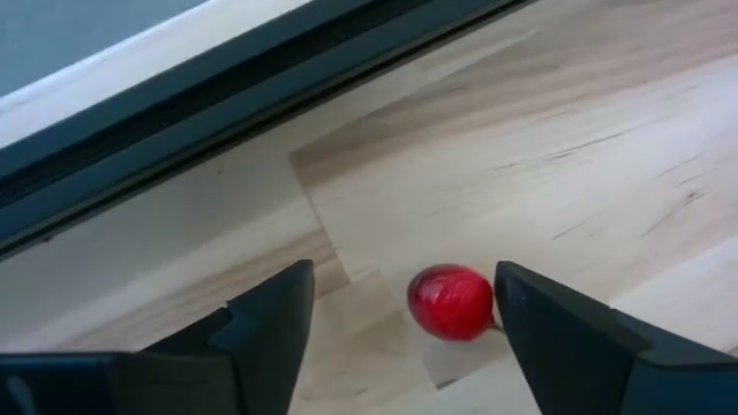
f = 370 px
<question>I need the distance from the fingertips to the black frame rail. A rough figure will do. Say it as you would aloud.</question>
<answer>seven centimetres</answer>
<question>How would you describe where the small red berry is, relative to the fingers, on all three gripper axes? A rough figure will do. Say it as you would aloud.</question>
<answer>right by one centimetre, down by zero centimetres and back by one centimetre</answer>
